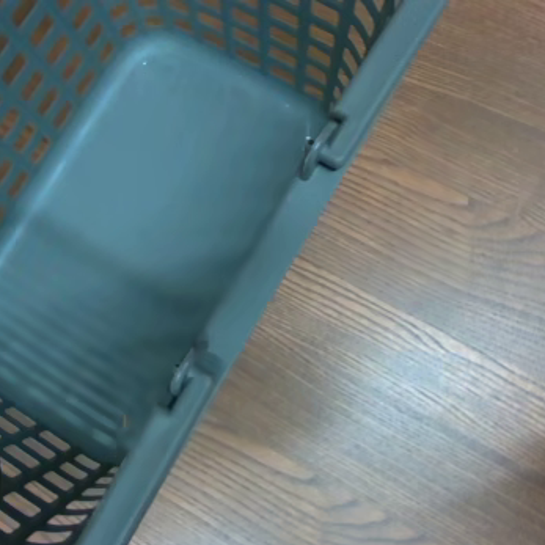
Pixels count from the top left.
After going 20 centimetres forward, am I still short of the basket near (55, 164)? Answer in JSON.
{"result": true}

Gripper needs to go left or right to reach the basket? Answer in JSON.
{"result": "left"}

